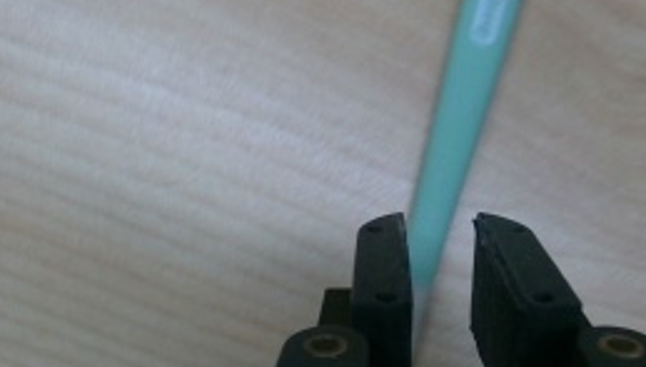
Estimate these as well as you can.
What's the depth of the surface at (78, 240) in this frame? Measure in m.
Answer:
0.140 m
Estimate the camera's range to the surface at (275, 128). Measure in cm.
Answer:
14.2 cm
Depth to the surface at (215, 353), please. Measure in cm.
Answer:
13.5 cm
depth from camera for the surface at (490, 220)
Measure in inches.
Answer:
3.8 in
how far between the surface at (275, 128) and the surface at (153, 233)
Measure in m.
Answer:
0.040 m
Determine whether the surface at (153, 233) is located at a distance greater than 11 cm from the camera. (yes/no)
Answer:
yes
